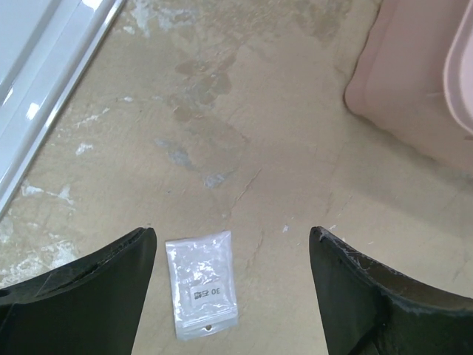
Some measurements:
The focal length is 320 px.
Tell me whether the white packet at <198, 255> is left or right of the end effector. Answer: Left
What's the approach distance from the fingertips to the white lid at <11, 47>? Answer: 5.0 inches
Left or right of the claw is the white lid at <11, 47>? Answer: Left
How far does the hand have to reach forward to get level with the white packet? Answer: 2.4 inches
